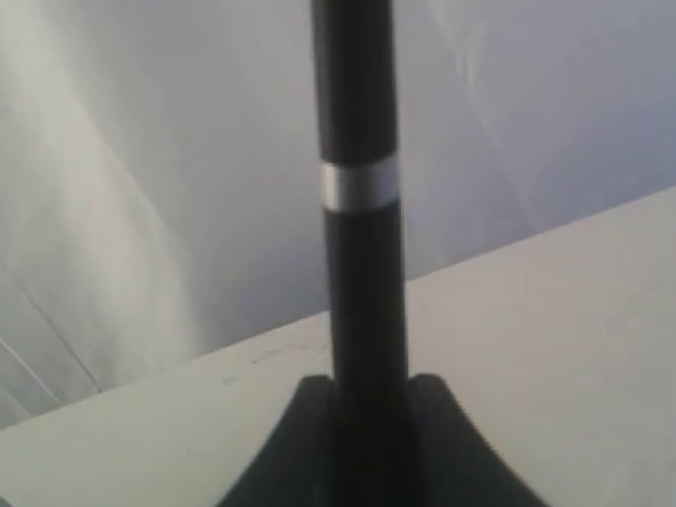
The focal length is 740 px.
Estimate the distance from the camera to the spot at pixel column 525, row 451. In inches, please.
~13 inches.
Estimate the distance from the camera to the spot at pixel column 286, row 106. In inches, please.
~21 inches.
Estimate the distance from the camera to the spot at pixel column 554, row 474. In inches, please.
~13 inches.
